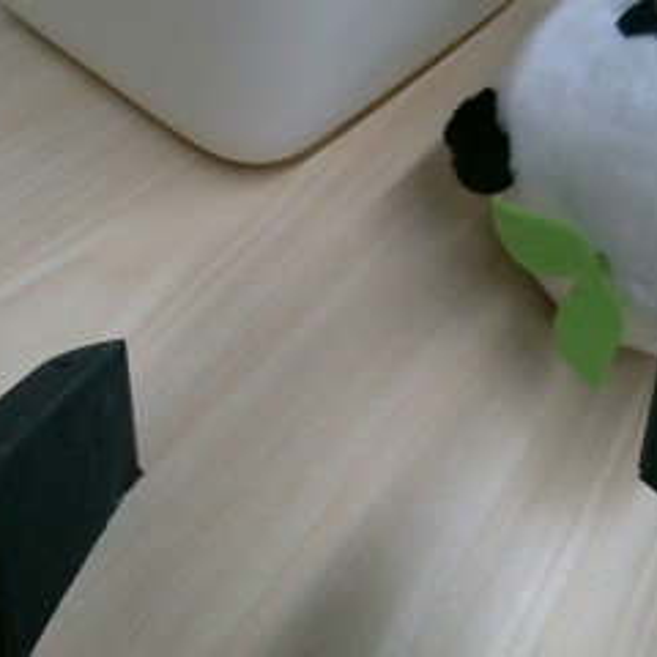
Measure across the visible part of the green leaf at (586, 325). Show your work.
Actual span ≈ 2.0 cm
Edges: (556, 313), (619, 339)
Apparent span = √((619 - 556)² + (339 - 313)²) = 68 px
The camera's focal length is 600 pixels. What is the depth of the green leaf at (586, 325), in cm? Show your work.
Distance from the camera = focal length × actual span / apparent span = 600 × 2.0 / 68 = 17.6 cm
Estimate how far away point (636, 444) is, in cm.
18.8
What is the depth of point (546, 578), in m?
0.16
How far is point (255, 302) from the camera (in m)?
0.20
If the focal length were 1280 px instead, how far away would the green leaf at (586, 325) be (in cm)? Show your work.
Distance from the camera = focal length × actual span / apparent span = 1280 × 2.0 / 68 = 37.6 cm
